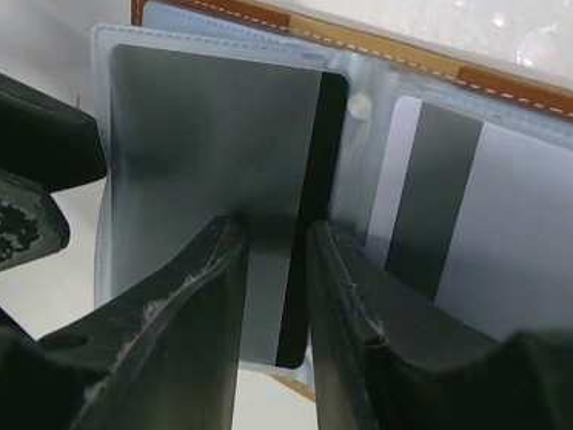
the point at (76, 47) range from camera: 7.6 in
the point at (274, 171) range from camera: 5.8 in
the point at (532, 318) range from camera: 4.8 in
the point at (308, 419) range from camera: 7.1 in
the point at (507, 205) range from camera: 4.6 in
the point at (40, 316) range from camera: 10.8 in
